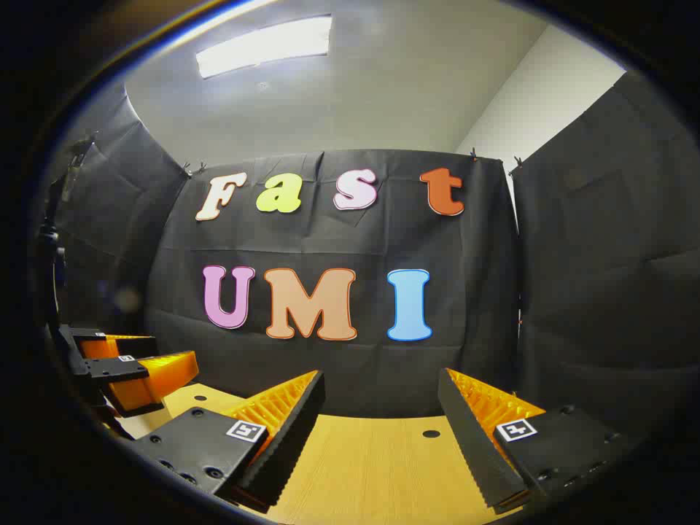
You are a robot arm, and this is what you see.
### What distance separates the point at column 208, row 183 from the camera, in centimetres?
125.5

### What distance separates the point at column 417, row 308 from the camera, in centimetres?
80.5

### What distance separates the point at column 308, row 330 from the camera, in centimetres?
84.3

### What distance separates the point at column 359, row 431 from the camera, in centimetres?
59.0

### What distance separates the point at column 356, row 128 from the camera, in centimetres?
239.5

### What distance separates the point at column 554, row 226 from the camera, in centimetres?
61.0

